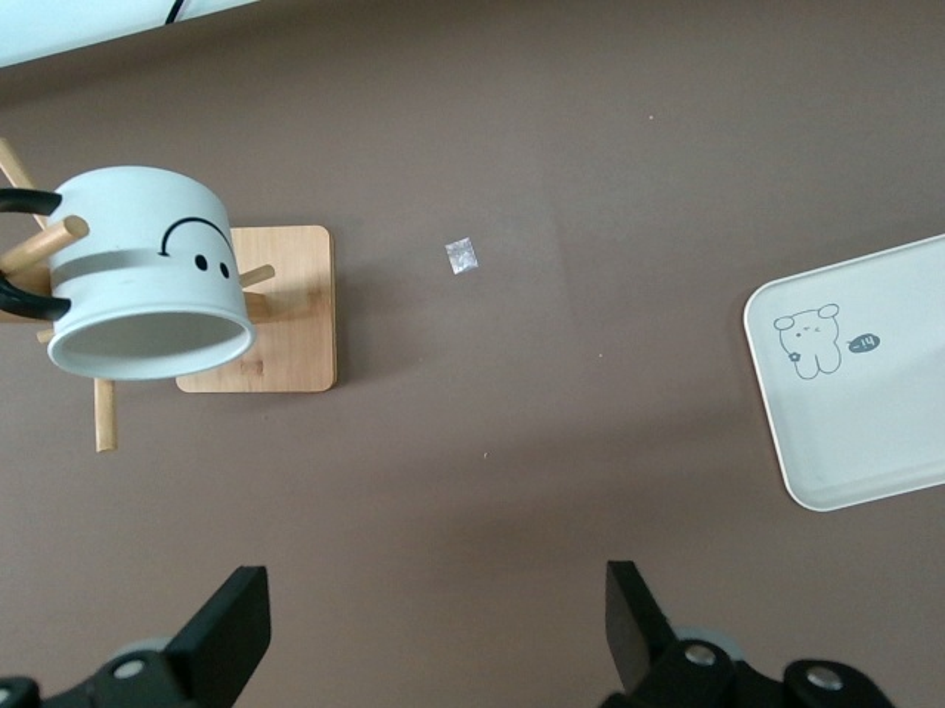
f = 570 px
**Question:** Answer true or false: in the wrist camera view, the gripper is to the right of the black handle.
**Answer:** True.

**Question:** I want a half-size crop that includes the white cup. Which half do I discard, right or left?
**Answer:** Right.

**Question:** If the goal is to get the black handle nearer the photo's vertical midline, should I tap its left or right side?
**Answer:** Left.

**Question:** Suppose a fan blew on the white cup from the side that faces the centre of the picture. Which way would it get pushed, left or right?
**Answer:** Left.

